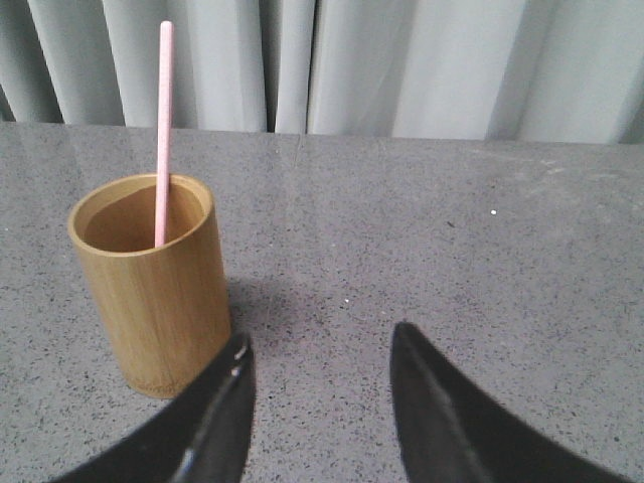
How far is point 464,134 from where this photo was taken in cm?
65.5

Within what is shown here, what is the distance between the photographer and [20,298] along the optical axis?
1.329 ft

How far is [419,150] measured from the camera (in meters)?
0.62

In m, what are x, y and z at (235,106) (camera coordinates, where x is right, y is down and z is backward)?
(-0.106, -0.158, -0.634)

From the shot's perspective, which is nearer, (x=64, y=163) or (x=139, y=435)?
(x=139, y=435)

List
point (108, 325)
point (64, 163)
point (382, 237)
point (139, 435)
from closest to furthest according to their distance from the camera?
point (139, 435) < point (108, 325) < point (382, 237) < point (64, 163)

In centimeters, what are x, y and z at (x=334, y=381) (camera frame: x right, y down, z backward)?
(1.1, 10.6, -34.7)

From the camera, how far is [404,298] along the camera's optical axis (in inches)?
16.28

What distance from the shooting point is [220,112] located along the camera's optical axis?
2.131 feet

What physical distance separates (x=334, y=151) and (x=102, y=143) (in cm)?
28.7

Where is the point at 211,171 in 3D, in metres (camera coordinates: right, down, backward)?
(-0.123, -0.067, -0.569)

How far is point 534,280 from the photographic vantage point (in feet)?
1.43

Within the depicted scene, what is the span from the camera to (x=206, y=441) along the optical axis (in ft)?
0.23

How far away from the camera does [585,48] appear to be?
0.60 metres

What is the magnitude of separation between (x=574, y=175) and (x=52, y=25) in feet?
2.09

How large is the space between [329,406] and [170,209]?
169 millimetres

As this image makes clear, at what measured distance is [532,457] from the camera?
64 mm

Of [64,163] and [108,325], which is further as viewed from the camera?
[64,163]

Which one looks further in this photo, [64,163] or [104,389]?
[64,163]

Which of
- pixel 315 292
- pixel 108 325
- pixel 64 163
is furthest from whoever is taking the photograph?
pixel 64 163

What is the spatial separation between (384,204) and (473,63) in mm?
223

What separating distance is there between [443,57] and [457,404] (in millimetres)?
599

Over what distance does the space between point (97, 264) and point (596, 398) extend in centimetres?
33.0
